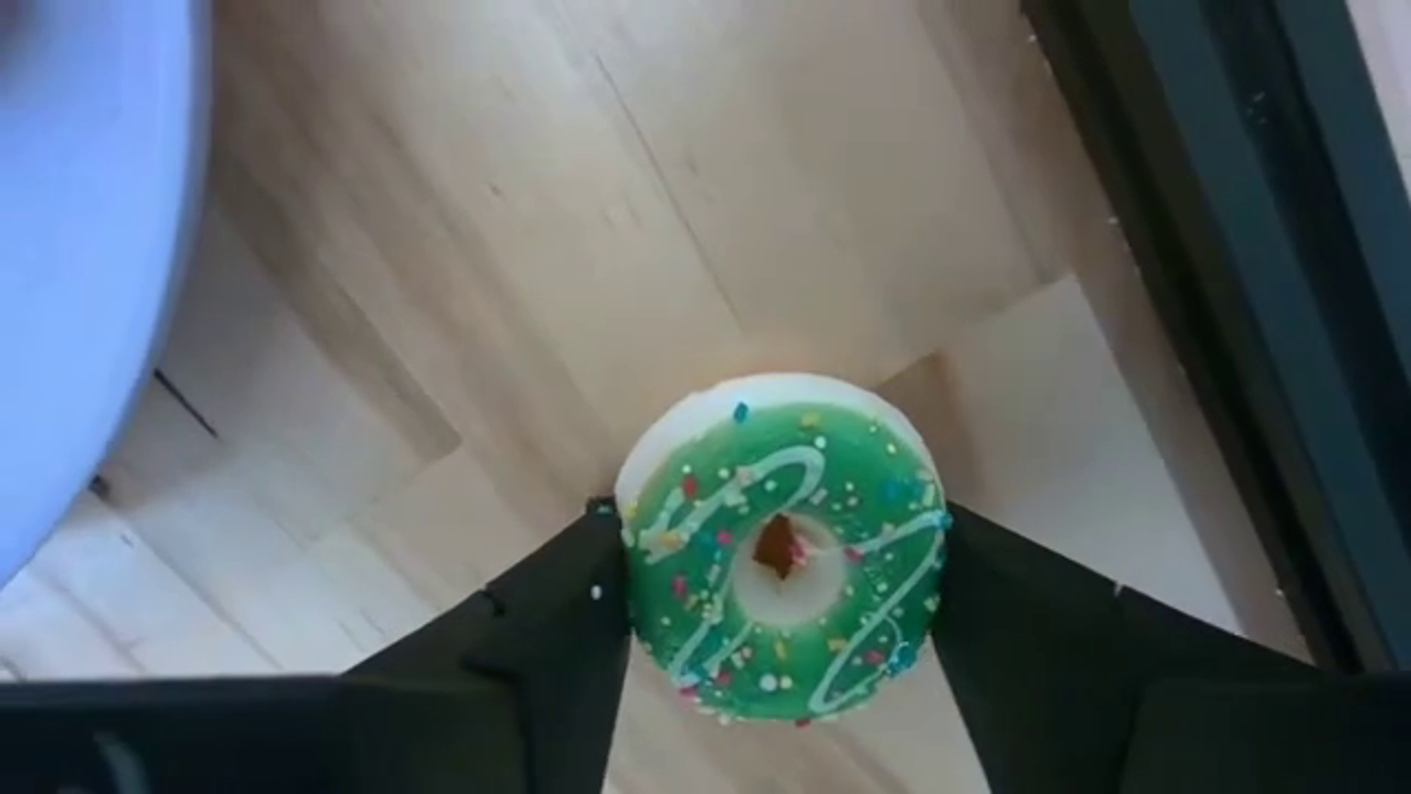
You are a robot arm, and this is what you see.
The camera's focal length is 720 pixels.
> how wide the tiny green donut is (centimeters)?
Roughly 4.2 cm.
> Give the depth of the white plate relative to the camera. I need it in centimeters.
Roughly 8.0 cm from the viewpoint.
